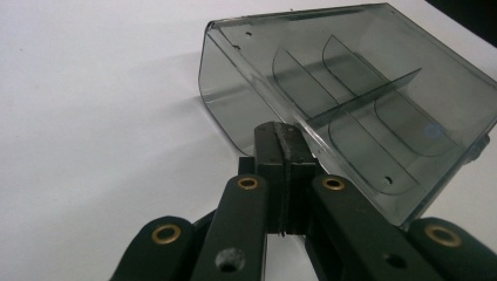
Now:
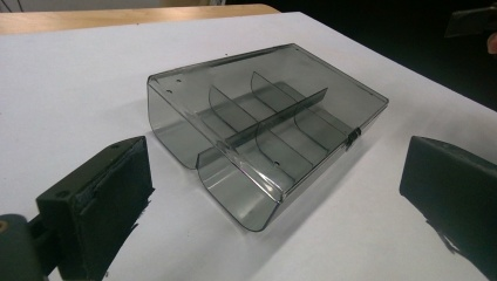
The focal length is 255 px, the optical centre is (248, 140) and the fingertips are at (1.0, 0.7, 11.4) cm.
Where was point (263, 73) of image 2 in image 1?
[340, 37]
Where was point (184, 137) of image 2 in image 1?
[244, 109]
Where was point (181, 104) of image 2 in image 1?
[248, 65]
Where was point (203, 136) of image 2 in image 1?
[271, 110]
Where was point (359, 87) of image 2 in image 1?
[473, 74]
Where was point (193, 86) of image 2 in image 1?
[267, 43]
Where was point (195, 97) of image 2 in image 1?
[264, 58]
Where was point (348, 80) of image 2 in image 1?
[459, 63]
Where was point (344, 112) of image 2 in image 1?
[431, 103]
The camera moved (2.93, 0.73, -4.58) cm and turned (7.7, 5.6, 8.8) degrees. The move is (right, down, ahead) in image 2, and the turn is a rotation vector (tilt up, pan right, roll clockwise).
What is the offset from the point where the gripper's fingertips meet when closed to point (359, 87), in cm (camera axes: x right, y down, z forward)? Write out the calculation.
Match in image 1: (473, 74)
Lens distortion: small
With the camera's turn undone = (473, 74) rotated by (-7.7, -5.6, -8.8) degrees = (417, 85)
Disparity in x = 417 - 359 = 58 px
Pixels from centre = 417 - 248 = 169 px
Depth = (focal length · move right - pixels from centre · move ahead) / disparity = (255 · 2.93 - 169 · (-4.58)) / 58 = (747.15 - (-774.02)) / 58 = 1521.17 / 58 = 26.2 cm
Right of the camera = (x - centre x) · depth / focal length = (359 - 248) · 26.2 / 255 = 11.4 cm
Down from the camera = (y - centre y) · depth / focal length = (87 - 140) · 26.2 / 255 = -5.4 cm
From the fingertips = (right, down, depth) - fingertips = (11.4, -5.4, 26.2) - (1.0, 0.7, 11.4) = (10.4, -6.1, 14.8) cm
Between the fingers? no
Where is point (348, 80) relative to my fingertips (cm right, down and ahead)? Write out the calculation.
Match in image 1: (459, 63)
Lens distortion: small
With the camera's turn undone = (459, 63) rotated by (-7.7, -5.6, -8.8) degrees = (404, 77)
Disparity in x = 404 - 348 = 56 px
Pixels from centre = 404 - 248 = 156 px
Depth = (focal length · move right - pixels from centre · move ahead) / disparity = (255 · 2.93 - 156 · (-4.58)) / 56 = (747.15 - (-714.48)) / 56 = 1461.63 / 56 = 26.1 cm
Right of the camera = (x - centre x) · depth / focal length = (348 - 248) · 26.1 / 255 = 10.2 cm
Down from the camera = (y - centre y) · depth / focal length = (80 - 140) · 26.1 / 255 = -6.1 cm
From the fingertips = (right, down, depth) - fingertips = (10.2, -6.1, 26.1) - (1.0, 0.7, 11.4) = (9.2, -6.8, 14.7) cm
Between the fingers? no
